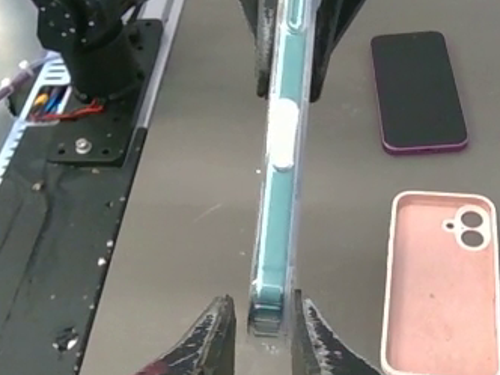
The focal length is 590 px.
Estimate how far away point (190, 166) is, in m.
0.503
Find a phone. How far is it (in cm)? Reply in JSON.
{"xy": [440, 317], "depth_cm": 39.8}
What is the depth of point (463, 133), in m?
0.487
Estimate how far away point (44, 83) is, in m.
0.580
